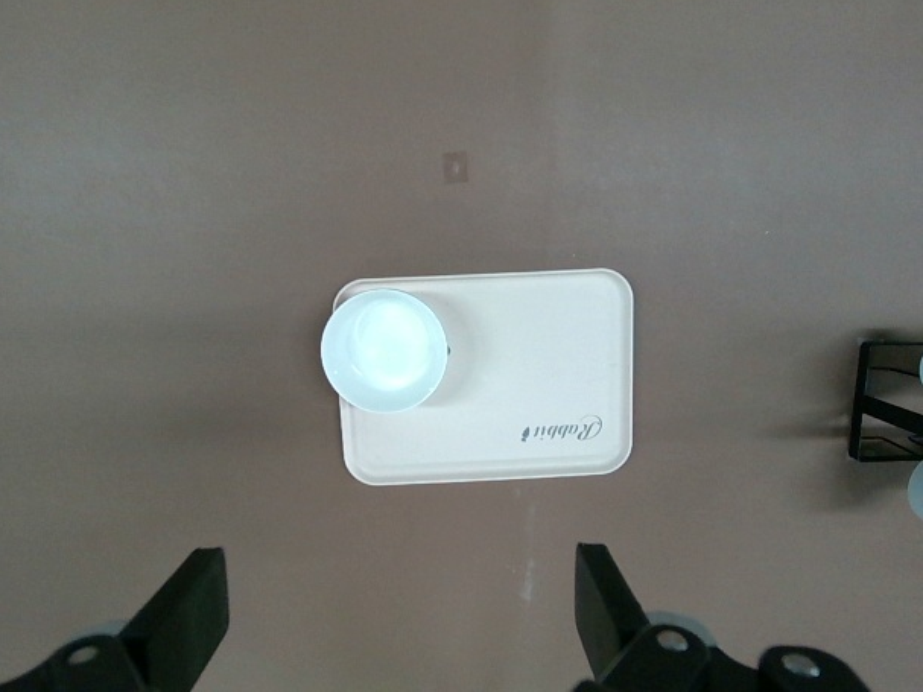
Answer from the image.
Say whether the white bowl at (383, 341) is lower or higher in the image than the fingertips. higher
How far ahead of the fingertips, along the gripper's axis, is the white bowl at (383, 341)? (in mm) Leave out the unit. 432
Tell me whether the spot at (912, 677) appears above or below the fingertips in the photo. below
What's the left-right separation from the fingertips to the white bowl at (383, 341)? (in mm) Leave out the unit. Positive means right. -48
